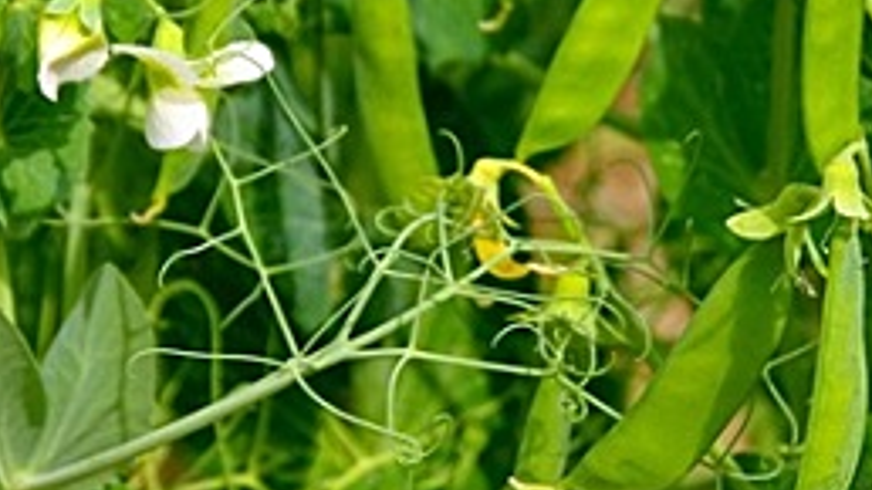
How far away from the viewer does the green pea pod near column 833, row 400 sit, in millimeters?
Measured from the camera, the green pea pod near column 833, row 400 is 823 millimetres away.
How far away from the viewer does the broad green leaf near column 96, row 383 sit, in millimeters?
Measured from the camera, the broad green leaf near column 96, row 383 is 895 millimetres away.
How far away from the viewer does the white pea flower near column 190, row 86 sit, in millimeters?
Measured from the camera, the white pea flower near column 190, row 86 is 849 millimetres away.
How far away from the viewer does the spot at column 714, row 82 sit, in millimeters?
Measured from the camera, the spot at column 714, row 82 is 969 millimetres away.
